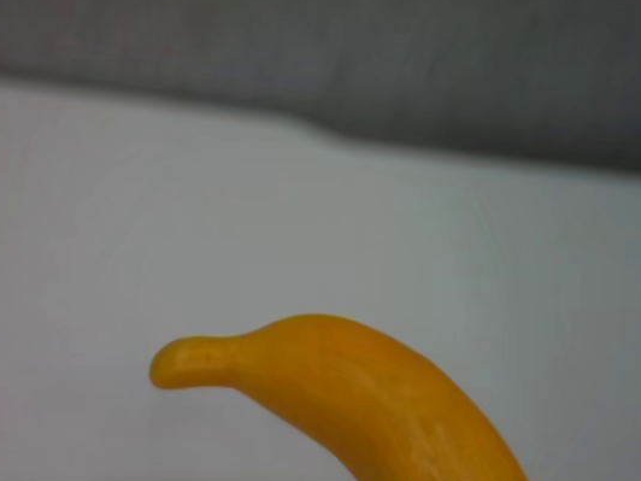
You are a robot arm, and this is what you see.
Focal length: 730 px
distance from camera to pixel (x=12, y=144)? 19.3 inches
Distance from camera: which is greater, pixel (x=600, y=445) or pixel (x=156, y=165)? pixel (x=156, y=165)
Quick one: depth of pixel (x=336, y=130)? 22.3 inches
What depth would a depth sensor at the camera report for pixel (x=483, y=317)? 16.9 inches
Work out how far pixel (x=498, y=241) is from the camera's viewpoint. 19.5 inches
